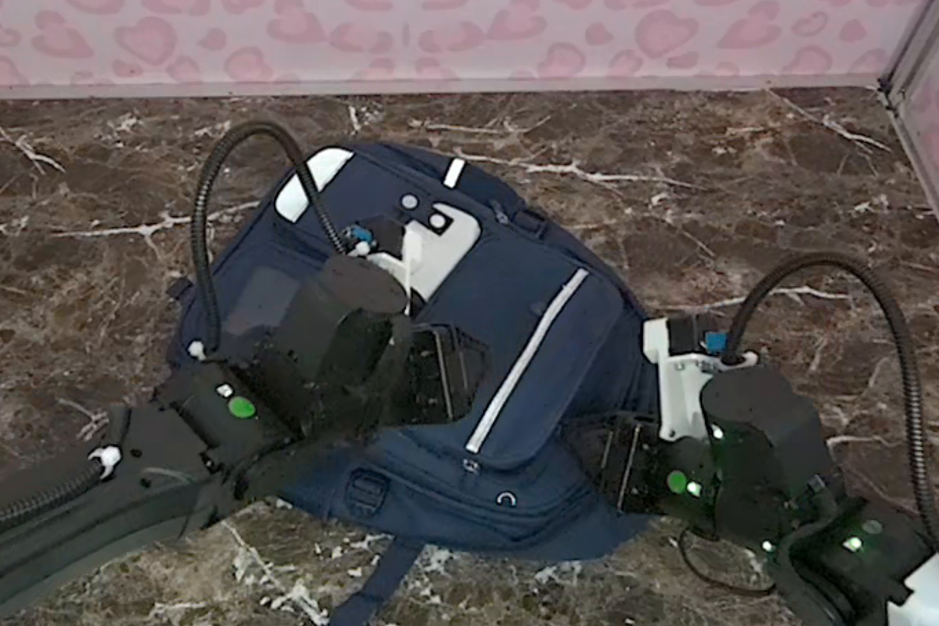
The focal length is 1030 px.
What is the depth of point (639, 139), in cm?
118.2
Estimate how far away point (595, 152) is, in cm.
117.6
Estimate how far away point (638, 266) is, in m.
1.068
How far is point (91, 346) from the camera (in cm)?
100.9
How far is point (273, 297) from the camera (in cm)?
94.7
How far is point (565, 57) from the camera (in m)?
1.251
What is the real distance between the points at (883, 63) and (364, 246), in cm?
86.5
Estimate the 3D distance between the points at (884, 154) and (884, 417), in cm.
34.0
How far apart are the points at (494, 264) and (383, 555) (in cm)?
28.3
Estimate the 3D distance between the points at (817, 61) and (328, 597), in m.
0.863
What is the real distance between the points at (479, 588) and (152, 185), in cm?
55.1
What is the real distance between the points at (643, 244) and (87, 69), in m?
0.681
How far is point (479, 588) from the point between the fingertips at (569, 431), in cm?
15.8
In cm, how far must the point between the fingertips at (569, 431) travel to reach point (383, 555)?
19.5
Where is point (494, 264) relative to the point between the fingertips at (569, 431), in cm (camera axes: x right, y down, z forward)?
-4.0, -12.2, 15.0
